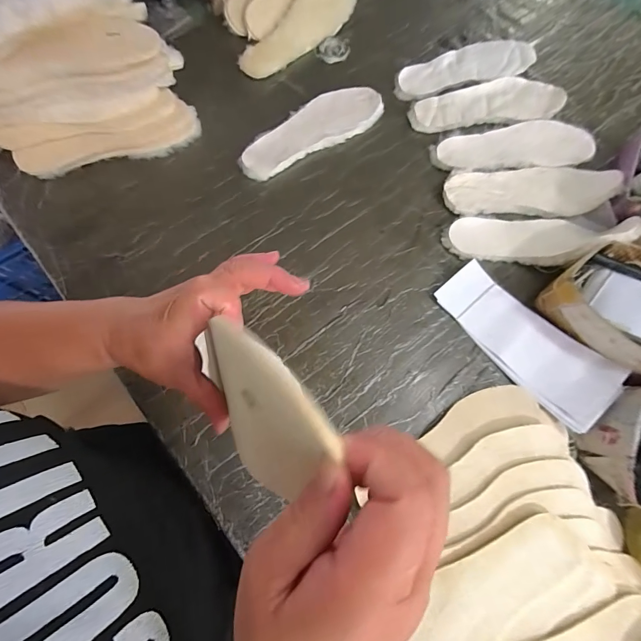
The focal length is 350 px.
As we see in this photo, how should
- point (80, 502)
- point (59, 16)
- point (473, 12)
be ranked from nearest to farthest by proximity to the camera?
point (80, 502)
point (59, 16)
point (473, 12)

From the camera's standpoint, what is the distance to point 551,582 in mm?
388

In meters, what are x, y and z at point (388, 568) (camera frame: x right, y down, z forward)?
(0.022, 0.081, 0.115)

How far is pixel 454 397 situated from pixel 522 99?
22.03 inches

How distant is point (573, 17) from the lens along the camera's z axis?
28.35 inches

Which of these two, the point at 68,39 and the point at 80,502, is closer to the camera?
the point at 80,502

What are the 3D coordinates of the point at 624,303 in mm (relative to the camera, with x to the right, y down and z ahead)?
(406, -22, 471)

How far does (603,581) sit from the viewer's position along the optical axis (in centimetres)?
39.3

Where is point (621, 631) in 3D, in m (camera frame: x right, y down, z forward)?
(0.317, 0.328, 0.371)

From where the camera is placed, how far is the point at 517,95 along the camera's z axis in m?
0.645

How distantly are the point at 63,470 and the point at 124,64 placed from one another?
0.569 metres

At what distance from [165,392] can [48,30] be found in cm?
50.5

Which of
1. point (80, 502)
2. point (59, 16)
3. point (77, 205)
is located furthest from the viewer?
point (77, 205)

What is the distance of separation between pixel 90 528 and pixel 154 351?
116 millimetres

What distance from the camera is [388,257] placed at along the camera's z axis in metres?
0.574

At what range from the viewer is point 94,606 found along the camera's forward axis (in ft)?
0.636

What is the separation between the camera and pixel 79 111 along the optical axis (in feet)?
1.797

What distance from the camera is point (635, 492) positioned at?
42.7 centimetres

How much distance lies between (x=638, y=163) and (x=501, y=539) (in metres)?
0.593

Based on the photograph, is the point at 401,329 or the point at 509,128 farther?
the point at 509,128

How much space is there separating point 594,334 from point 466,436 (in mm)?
218

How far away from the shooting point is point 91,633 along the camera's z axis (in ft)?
0.603
